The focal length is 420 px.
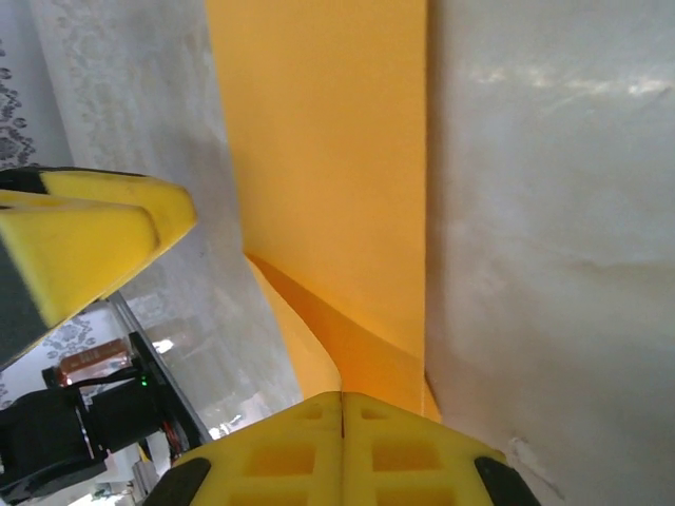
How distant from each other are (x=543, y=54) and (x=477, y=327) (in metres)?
0.05

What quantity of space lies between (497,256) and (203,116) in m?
0.14

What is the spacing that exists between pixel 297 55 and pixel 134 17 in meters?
0.14

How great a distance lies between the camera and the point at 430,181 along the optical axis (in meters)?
0.09

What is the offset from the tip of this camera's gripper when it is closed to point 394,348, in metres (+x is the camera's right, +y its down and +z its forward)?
(0.014, -0.012, 0.014)

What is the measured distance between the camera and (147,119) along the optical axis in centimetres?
22.8

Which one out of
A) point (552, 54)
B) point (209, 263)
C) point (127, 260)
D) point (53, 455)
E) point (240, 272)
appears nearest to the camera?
point (552, 54)

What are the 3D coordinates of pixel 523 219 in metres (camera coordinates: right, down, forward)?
(0.032, -0.006, 0.071)

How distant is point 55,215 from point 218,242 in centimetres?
8.2

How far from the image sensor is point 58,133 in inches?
22.03

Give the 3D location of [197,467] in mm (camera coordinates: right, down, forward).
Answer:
(-21, 31, 61)

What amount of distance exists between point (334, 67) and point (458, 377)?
77mm

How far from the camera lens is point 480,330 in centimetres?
8.5

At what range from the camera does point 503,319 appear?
0.08 metres

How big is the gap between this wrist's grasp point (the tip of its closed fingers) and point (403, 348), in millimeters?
23

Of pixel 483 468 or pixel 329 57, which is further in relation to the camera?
pixel 329 57

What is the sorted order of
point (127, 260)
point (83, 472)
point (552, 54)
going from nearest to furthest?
point (552, 54), point (127, 260), point (83, 472)

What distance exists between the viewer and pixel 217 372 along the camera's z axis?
0.844ft

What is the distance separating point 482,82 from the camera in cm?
7.0

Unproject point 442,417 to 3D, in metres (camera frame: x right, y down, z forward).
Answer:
(0.026, 0.040, 0.102)

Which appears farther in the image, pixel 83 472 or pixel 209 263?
pixel 83 472

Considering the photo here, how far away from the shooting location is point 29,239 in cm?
11.0

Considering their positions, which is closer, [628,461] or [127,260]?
[628,461]

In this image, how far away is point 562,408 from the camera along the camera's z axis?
75mm

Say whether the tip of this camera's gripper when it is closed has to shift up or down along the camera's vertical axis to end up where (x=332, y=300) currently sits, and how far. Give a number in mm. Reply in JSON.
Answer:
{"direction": "up", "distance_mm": 22}

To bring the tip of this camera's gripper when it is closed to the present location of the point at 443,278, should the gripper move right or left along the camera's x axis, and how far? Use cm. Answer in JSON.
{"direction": "right", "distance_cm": 2.2}

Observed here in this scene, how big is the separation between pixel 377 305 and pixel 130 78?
0.21 metres
